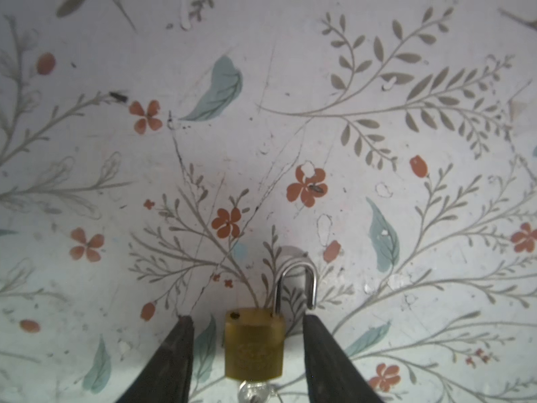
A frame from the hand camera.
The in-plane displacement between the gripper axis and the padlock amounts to 0.2 centimetres right and 0.5 centimetres up.
